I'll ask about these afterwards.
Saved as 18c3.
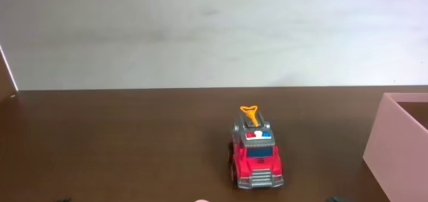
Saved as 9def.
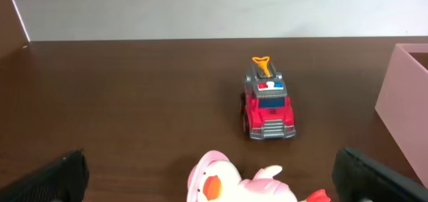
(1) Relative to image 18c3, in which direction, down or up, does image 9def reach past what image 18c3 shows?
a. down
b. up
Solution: a. down
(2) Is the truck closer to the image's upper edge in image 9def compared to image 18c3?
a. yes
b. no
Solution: a. yes
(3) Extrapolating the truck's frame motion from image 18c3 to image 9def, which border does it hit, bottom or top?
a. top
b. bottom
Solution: a. top
